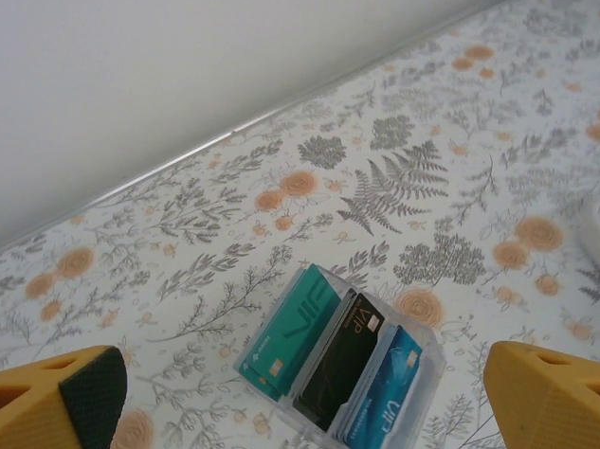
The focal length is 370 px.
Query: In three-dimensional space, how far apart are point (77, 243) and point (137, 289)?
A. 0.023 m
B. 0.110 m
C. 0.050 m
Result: B
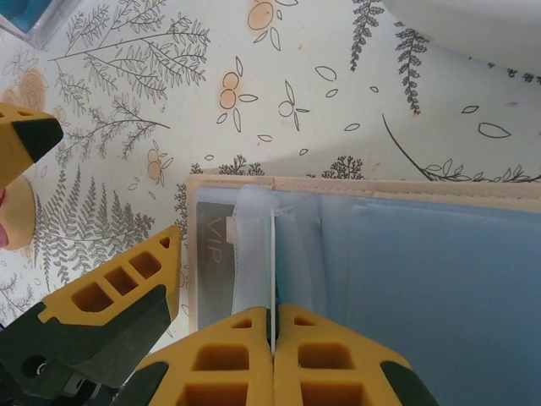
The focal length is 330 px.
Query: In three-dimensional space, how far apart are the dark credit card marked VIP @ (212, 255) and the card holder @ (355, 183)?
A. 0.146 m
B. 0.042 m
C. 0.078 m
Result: C
